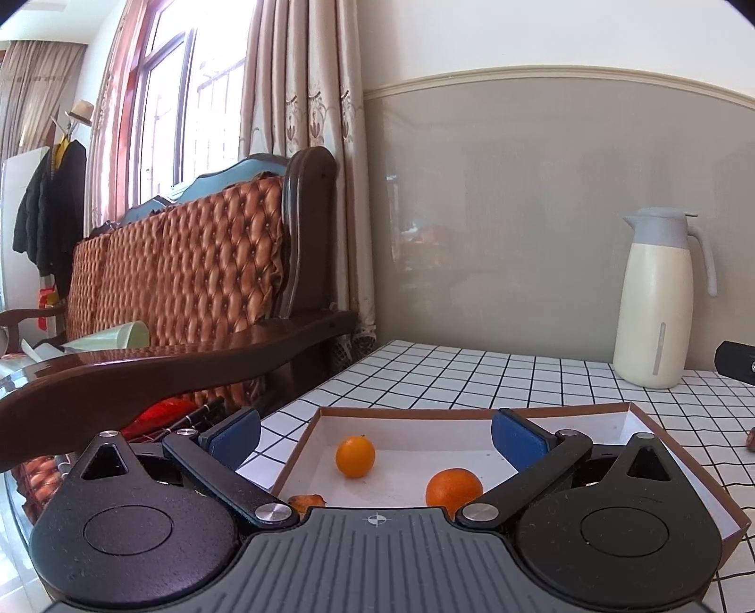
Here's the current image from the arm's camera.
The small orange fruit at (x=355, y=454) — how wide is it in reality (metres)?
~0.037 metres

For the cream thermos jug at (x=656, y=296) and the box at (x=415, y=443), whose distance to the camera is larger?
the cream thermos jug

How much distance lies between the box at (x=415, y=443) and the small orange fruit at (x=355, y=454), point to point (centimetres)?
~6.5 centimetres

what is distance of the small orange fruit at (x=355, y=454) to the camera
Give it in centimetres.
~29.2 centimetres

